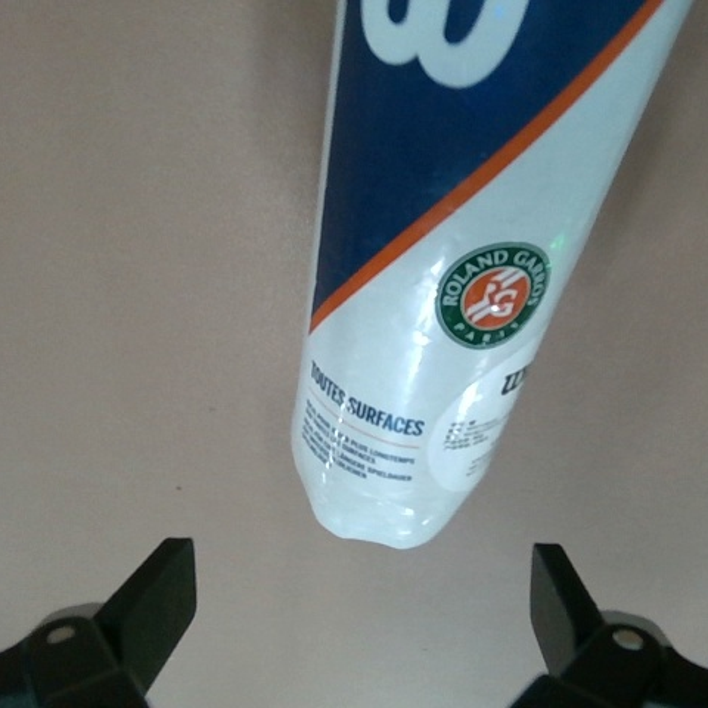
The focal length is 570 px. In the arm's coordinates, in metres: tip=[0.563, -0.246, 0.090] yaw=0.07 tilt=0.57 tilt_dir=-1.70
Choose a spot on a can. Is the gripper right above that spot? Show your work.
Can: at (481, 117)
Where the gripper would land: (377, 502)
Error right in the picture ≈ 0.025 m
Error up in the picture ≈ 0.121 m
Picture right, in the arm's axes = (cos(yaw), sin(yaw)) = (cos(0.07), sin(0.07)) = (0.998, 0.070)
Picture up, in the arm's axes = (-sin(yaw), cos(yaw)) = (-0.070, 0.998)
Move = error right · picture right + error up · picture up = 0.025 · (0.998, 0.070) + 0.121 · (-0.070, 0.998) = (0.016, 0.123) m
New position = tip + move = (0.563, -0.246) + (0.016, 0.123) = (0.579, -0.123) m
Length of the move = √(0.016² + 0.123²) = 0.124 m
Lined up (within 0.02 m)? 0.124 ≥ 0.02, so no
